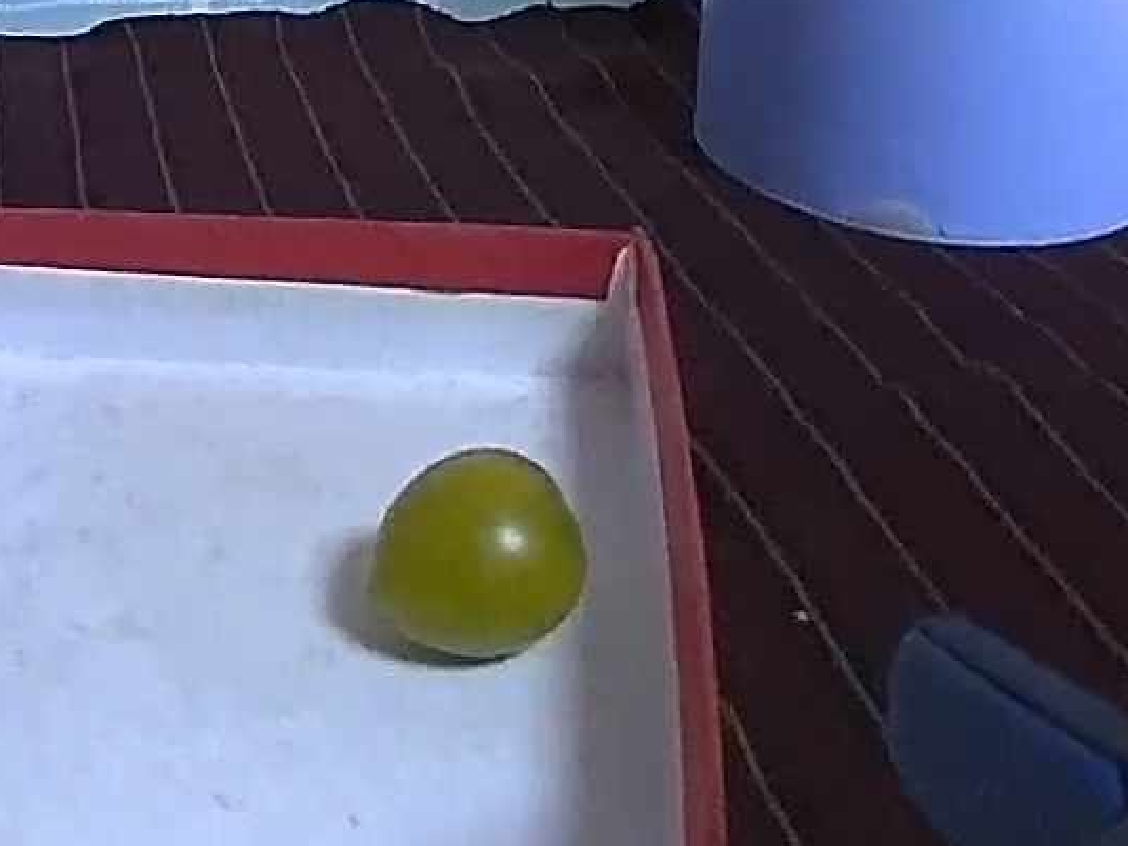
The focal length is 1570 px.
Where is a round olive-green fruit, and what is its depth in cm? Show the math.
Position in the image: (476, 554)
Opposite edges: (369, 555), (586, 555)
Size in pixels = 586 - 369 = 217 px
Actual size ≈ 3.5 cm
Distance = focal length * actual size / size in pixels = 1570 * 3.5 / 217 = 25.3 cm
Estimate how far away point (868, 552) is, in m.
0.283
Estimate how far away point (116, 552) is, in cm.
28.5
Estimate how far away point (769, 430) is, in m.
0.324
